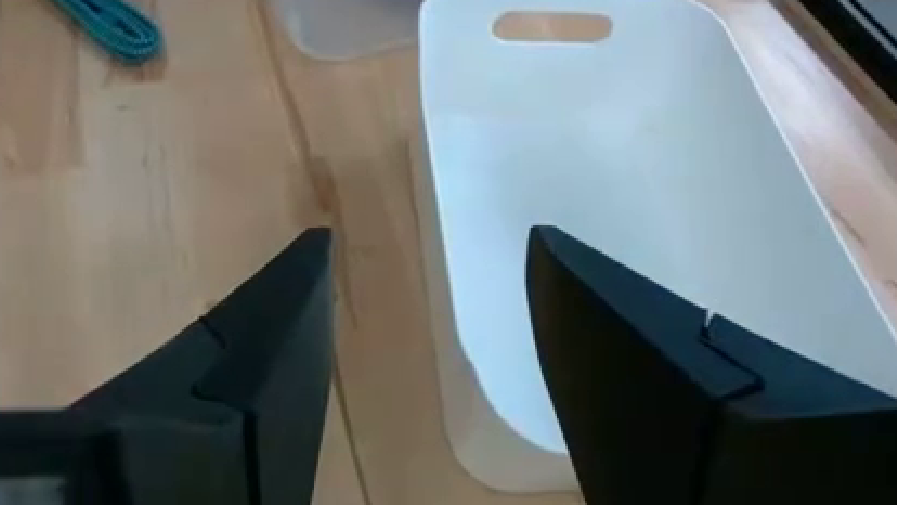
Measured against the claw, the smooth white bin near (642, 228) lies right.
The camera sees the smooth white bin near (642, 228) at a depth of 33 centimeters.
